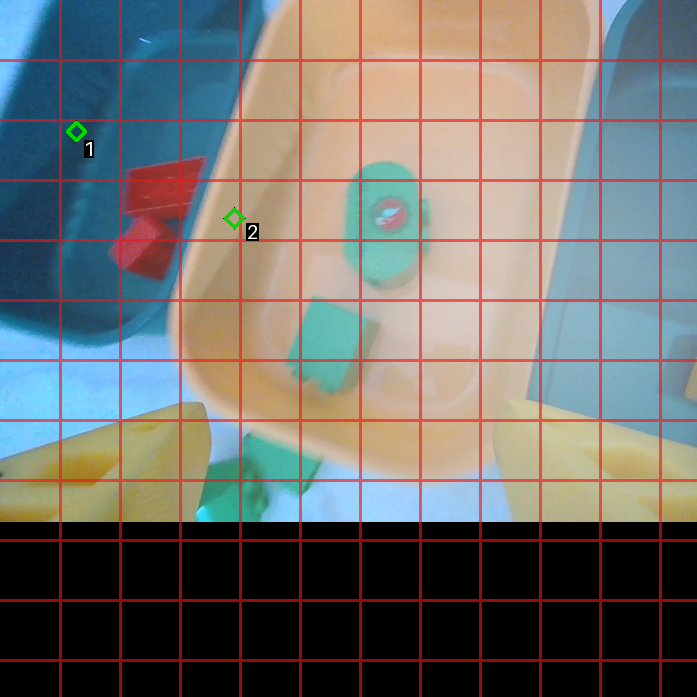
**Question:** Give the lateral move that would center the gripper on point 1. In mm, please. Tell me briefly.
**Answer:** Best guess: 198 millimeters left.

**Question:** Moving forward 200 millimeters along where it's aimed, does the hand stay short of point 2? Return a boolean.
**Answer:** False

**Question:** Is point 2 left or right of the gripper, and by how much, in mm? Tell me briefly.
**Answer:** Roughly 60 millimeters left.

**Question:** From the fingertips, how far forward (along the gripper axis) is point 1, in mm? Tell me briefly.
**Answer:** Around 252 millimeters to go.

